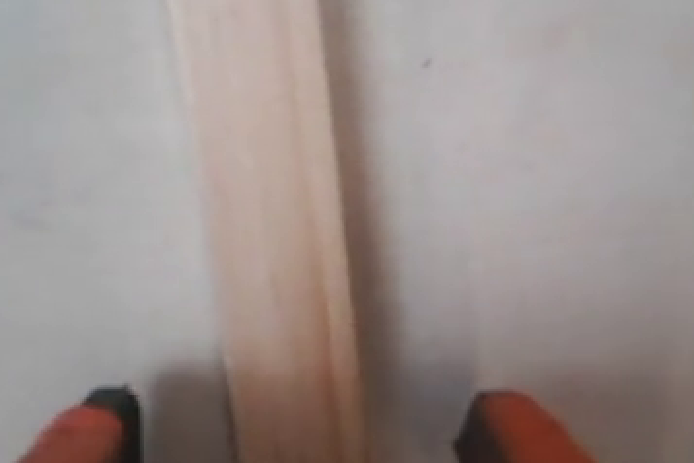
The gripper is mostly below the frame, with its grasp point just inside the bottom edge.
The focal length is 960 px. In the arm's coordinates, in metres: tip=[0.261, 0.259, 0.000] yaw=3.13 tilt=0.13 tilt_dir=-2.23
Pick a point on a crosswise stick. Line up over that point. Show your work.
Crosswise stick: at (243, 16)
Going straight down, the gripper lands at: (308, 440)
Error right in the image: about -0.009 m
Error up in the image: about 0.053 m
Image right, in the arm's axes = (cos(yaw), sin(yaw)) = (cos(3.13), sin(3.13)) = (-1.000, 0.012)
Image up, in the arm's axes = (-sin(yaw), cos(yaw)) = (-0.012, -1.000)
Move = error right * image right + error up * image up = -0.009 * (-1.000, 0.012) + 0.053 * (-0.012, -1.000) = (0.008, -0.053) m
New position = tip + move = (0.261, 0.259) + (0.008, -0.053) = (0.269, 0.206) m
Distance to move = sqrt(0.008^2 + (-0.053)^2) = 0.054 m
Lined up already (within 0.02 m)? 0.054 >= 0.02, so no
